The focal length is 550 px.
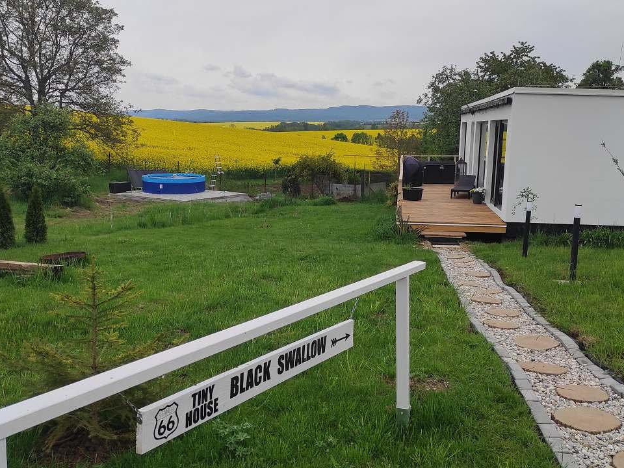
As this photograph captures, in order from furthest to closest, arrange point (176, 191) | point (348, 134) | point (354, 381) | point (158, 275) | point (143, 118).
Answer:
point (348, 134) > point (143, 118) > point (176, 191) > point (158, 275) > point (354, 381)

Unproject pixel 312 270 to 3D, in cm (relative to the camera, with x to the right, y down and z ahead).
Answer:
(0, 51, 782)

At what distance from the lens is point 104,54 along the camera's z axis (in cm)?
2546

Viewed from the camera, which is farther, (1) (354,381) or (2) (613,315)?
(2) (613,315)

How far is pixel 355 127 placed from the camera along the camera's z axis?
69352 mm

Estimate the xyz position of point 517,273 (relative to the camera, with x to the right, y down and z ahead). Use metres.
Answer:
(2.81, 0.54, 7.67)

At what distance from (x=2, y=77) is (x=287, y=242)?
19.9 m

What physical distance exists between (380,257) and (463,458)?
19.0 feet

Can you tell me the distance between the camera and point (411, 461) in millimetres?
2970

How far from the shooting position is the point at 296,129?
210 ft

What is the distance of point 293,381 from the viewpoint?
12.9 feet

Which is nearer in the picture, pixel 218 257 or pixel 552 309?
pixel 552 309

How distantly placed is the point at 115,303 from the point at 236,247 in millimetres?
4339

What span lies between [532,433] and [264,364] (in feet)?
6.69

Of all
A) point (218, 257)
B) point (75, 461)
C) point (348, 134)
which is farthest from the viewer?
point (348, 134)

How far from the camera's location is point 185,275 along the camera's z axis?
24.6 feet

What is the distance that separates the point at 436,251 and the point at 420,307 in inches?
155

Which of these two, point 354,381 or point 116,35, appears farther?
point 116,35

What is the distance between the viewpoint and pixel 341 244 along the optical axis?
1042 cm

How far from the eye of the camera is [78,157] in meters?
19.9

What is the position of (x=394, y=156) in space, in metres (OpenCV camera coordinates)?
(4.05, -3.80, 27.19)

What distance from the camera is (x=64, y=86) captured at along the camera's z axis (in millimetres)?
25413

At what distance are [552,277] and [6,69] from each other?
2499cm
